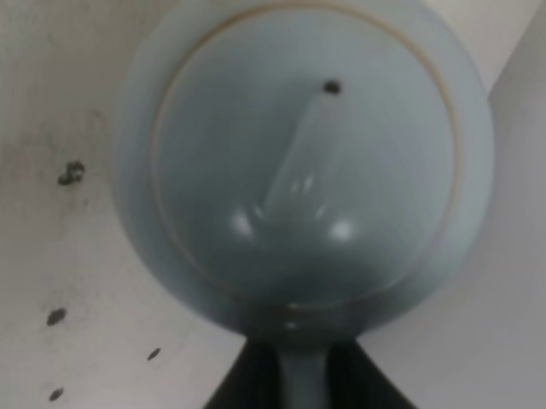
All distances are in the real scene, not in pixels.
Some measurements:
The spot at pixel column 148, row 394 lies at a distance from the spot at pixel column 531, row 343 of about thirty-three centimetres.
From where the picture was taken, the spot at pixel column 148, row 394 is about thirty-six centimetres away.
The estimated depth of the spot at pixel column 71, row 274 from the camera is twenty-four centimetres.
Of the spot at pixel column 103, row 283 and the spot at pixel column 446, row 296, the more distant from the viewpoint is the spot at pixel column 446, row 296.
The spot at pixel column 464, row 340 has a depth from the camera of forty-nine centimetres.
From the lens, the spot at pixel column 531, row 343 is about forty-six centimetres away.
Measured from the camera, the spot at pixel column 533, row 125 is forty-three centimetres away.
